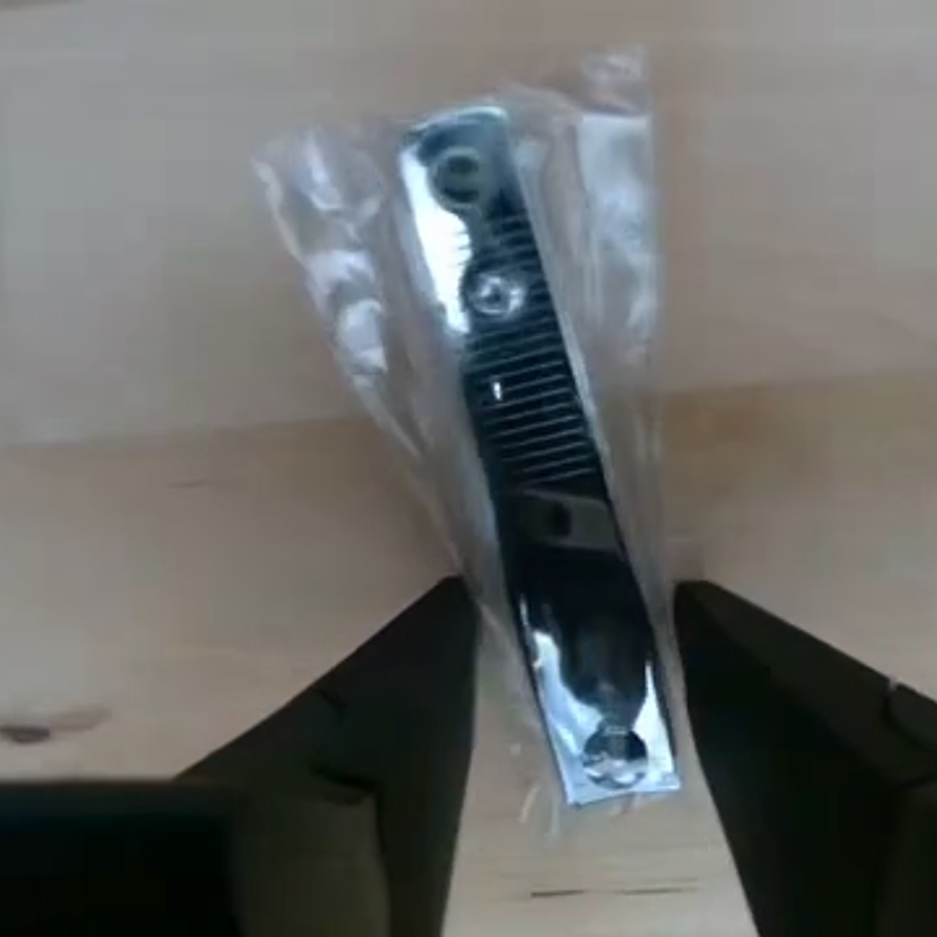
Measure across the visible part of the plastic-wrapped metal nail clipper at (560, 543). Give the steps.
True size ≈ 8.1 cm
Opposite edges: (450, 111), (625, 794)
Size in pixels = sqrt((625 - 450)^2 + (794 - 111)^2) = 705 px
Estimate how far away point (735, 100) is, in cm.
8.5
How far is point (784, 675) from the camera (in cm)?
7.6
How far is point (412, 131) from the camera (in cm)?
8.4
